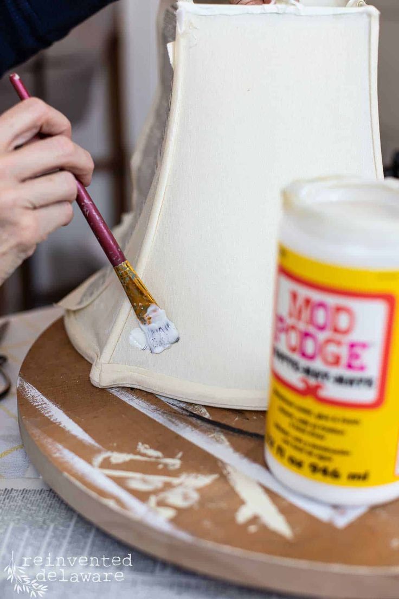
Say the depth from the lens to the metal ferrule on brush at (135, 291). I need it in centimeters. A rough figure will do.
The metal ferrule on brush at (135, 291) sits about 55 cm away.
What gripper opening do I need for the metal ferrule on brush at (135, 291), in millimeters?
Maybe 12 mm.
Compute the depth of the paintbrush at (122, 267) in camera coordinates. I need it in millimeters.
Roughly 549 mm.
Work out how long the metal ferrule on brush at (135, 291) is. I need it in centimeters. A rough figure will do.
About 4 cm.
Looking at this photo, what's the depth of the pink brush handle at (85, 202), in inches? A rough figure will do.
That's 21 in.
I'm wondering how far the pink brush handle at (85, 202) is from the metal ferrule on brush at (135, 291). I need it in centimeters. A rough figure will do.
6 cm
